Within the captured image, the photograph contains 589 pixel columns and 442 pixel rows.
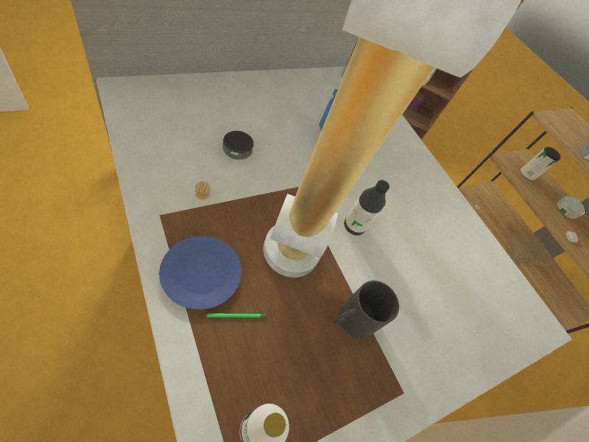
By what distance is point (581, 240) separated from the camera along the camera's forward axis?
123.6cm

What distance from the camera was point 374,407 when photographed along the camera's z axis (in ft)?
2.32

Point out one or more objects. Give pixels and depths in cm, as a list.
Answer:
- plate [200, 272]: 77.1 cm
- pen [235, 315]: 73.5 cm
- mug [372, 305]: 80.9 cm
- bottle [265, 425]: 49.0 cm

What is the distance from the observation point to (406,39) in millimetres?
288

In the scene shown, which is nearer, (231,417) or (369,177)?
(231,417)

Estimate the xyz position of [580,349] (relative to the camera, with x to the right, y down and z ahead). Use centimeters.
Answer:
(167.9, 75.4, 204.9)

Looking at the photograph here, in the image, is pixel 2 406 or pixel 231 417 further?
pixel 2 406

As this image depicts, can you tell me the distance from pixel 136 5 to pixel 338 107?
803 millimetres

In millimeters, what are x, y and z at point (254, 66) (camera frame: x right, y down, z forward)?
(-139, -533, 1206)

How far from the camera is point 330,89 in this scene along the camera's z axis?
4.149 feet

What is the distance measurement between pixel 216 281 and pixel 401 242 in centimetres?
50.7

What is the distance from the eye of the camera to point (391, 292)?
736 mm

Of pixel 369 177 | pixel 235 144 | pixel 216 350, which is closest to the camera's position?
pixel 216 350

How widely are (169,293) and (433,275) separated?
0.66m

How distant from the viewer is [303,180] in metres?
0.58

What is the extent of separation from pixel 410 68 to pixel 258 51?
0.97 m

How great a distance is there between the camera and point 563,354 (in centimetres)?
200.1

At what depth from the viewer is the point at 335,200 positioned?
57.0cm
